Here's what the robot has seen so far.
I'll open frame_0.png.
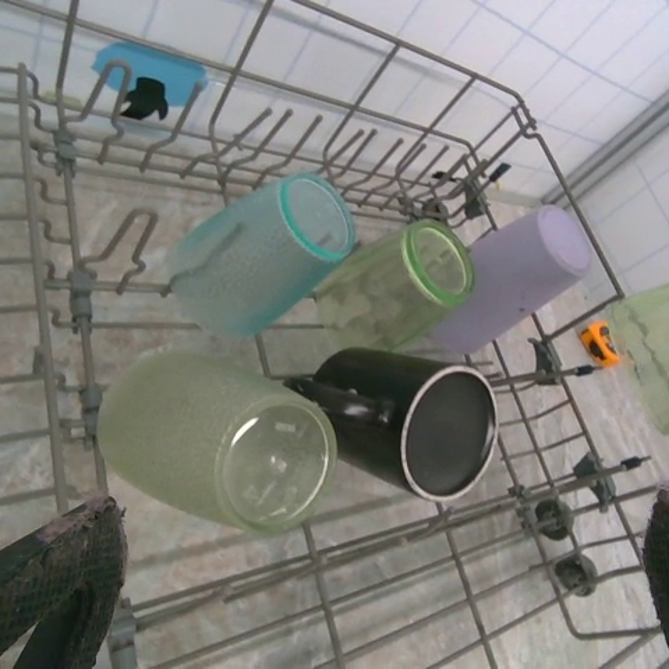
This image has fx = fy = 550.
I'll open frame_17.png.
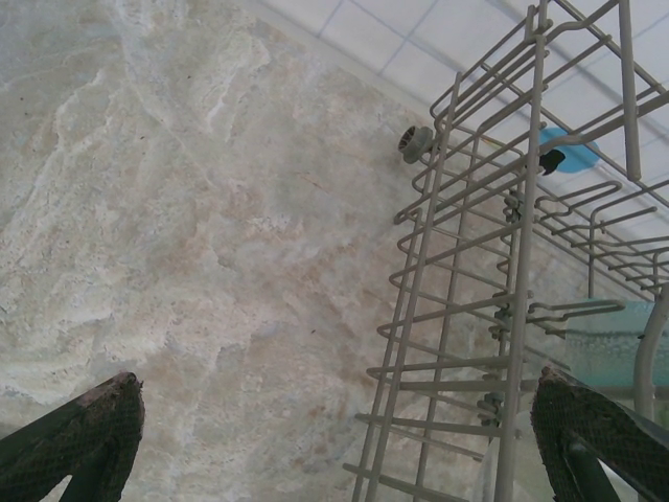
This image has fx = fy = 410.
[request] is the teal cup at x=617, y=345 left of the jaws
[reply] no
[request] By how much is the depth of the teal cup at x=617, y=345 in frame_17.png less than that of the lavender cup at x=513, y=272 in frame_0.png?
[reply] 3.4 in
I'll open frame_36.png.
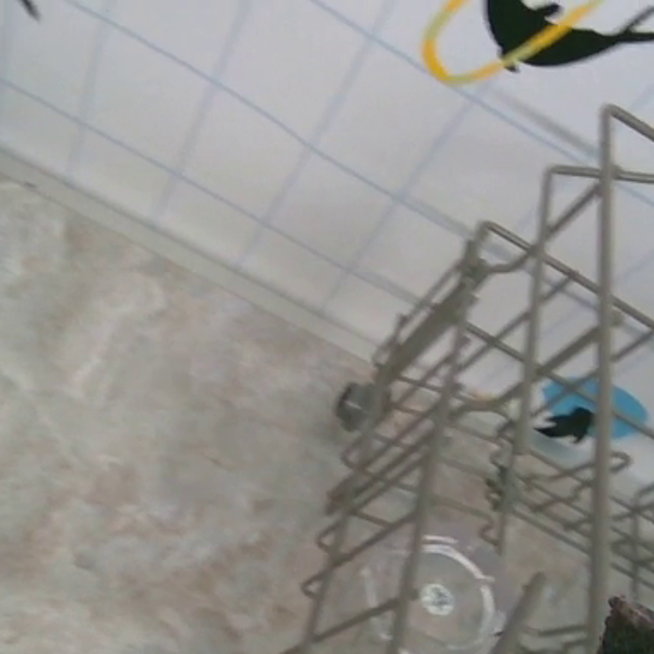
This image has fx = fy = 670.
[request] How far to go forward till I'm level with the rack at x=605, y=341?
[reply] 5.0 in
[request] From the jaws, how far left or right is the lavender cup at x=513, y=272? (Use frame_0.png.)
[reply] 3.8 in to the right
